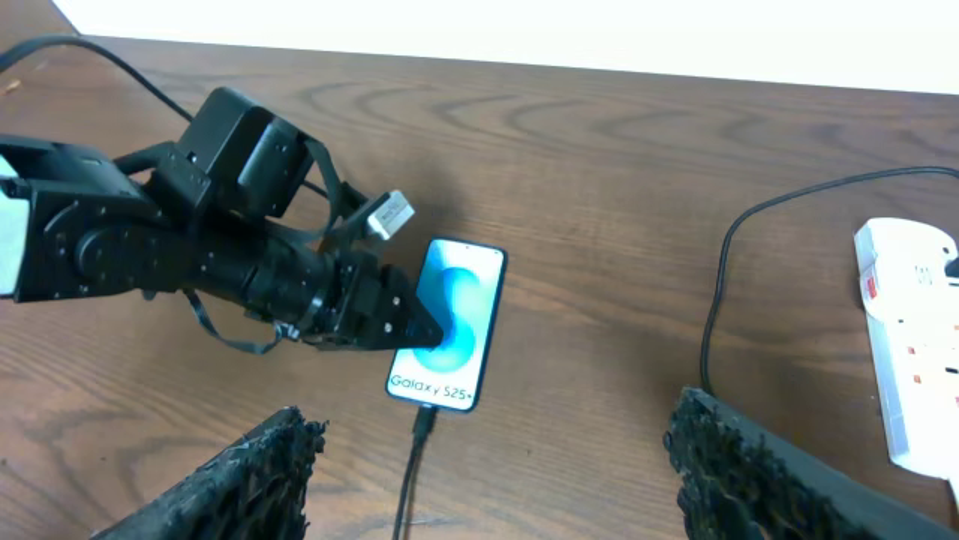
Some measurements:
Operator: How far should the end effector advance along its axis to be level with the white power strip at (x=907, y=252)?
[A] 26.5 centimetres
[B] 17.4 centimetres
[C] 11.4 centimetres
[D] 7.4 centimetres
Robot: A
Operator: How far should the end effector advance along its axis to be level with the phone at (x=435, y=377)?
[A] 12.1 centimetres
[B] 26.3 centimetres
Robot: B
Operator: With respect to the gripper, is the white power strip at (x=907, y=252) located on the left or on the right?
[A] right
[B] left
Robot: A
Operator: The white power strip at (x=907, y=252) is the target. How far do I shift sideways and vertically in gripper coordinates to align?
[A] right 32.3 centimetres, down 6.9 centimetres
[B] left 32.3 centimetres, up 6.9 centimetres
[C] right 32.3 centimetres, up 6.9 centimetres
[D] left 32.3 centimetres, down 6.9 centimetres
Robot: A
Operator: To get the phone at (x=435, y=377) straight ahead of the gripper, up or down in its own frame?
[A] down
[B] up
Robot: A
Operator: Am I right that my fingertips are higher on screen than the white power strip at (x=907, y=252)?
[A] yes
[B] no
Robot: B
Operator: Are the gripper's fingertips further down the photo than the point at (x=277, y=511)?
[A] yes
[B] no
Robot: B
